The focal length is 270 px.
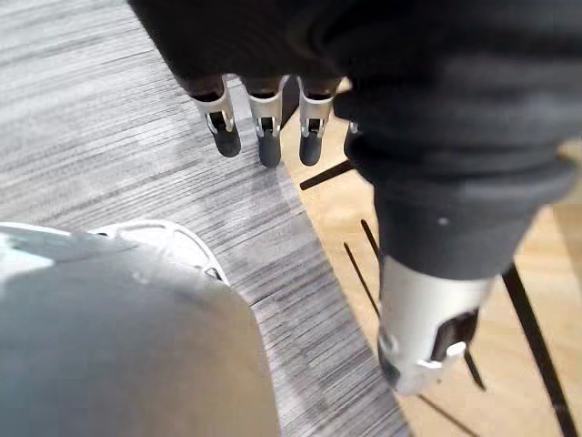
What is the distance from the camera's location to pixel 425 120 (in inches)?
2.41

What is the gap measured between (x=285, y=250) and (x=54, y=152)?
0.51 m

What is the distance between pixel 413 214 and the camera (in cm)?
7.7

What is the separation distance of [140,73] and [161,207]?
28.7cm

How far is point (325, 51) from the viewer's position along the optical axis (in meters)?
0.07

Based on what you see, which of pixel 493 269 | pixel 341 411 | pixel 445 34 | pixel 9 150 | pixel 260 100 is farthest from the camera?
pixel 341 411

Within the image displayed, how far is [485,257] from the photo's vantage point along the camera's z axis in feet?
0.25

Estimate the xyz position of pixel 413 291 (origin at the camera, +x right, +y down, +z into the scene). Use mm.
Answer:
(35, 20, 84)

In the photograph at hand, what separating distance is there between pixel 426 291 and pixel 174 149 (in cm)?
64.4

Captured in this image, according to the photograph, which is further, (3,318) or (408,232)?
(3,318)

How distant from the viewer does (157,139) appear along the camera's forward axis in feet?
1.97

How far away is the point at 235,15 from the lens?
7.1 cm

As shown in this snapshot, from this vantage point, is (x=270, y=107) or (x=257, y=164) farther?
(x=257, y=164)

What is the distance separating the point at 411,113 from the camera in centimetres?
6.2

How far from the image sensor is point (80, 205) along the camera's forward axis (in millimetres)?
555

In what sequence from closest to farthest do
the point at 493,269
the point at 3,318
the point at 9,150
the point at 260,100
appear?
the point at 493,269, the point at 3,318, the point at 260,100, the point at 9,150

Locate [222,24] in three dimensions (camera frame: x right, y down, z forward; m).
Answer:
(-0.021, -0.055, 0.075)

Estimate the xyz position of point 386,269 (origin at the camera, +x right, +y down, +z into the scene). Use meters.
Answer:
(0.030, 0.015, 0.093)

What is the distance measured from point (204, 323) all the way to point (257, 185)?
0.55m

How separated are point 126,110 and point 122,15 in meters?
0.21

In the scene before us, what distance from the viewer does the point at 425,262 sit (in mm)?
81

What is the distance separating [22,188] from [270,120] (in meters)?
0.61

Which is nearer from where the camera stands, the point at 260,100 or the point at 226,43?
the point at 226,43
